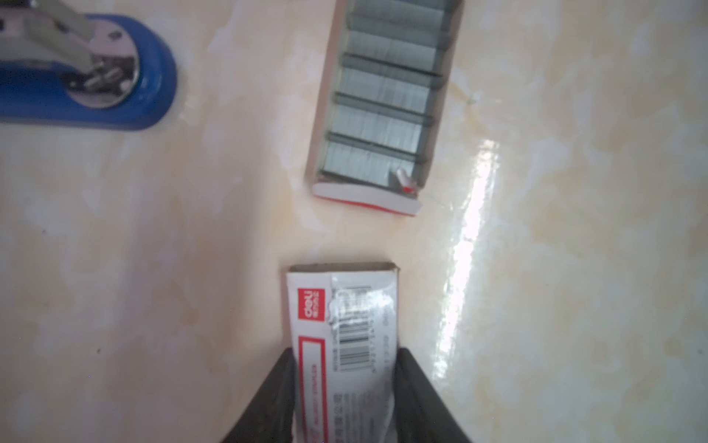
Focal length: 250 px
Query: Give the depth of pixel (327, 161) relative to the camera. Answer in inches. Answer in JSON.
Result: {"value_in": 3.7}
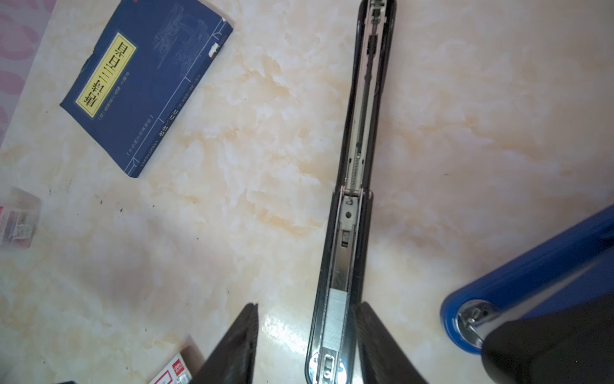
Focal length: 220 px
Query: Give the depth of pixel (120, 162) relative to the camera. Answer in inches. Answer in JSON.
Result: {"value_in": 9.2}
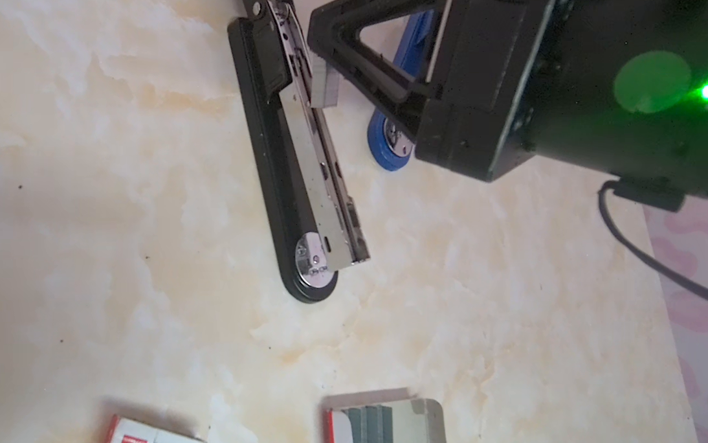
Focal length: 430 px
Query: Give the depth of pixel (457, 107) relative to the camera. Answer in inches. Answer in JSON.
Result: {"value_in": 5.8}
